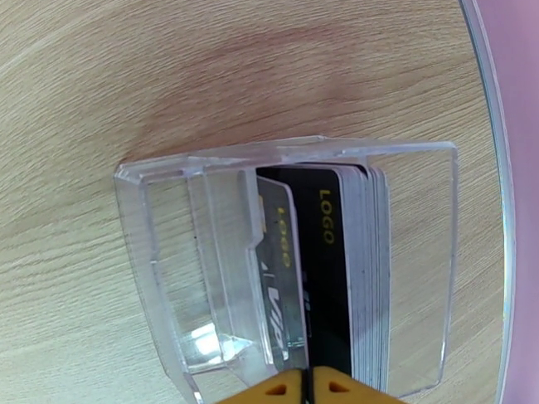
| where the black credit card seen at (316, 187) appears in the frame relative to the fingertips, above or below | above |
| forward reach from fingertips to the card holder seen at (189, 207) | 7 cm |
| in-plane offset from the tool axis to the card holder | 5 cm left; 2 cm up |
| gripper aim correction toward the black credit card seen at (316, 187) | 0 cm right; 5 cm up |
